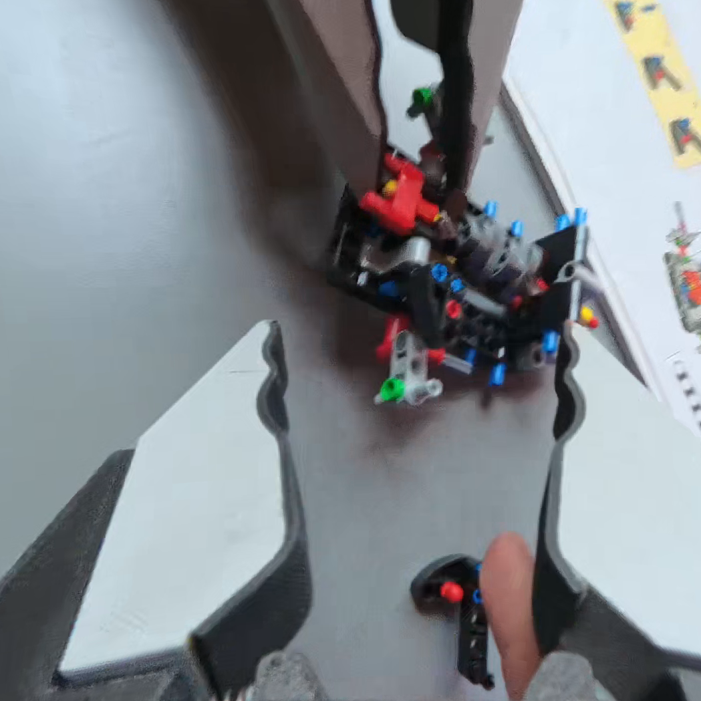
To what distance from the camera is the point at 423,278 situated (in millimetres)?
157

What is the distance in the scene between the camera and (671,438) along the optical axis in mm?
87

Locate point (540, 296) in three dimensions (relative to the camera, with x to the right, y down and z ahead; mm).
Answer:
(68, -19, 182)

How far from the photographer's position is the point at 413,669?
7.11 inches

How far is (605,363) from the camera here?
108mm

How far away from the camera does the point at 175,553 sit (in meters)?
0.075

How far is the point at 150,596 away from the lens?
0.229 ft

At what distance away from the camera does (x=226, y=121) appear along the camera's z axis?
204 mm

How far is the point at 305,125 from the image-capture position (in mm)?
211

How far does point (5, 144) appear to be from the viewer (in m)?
0.185
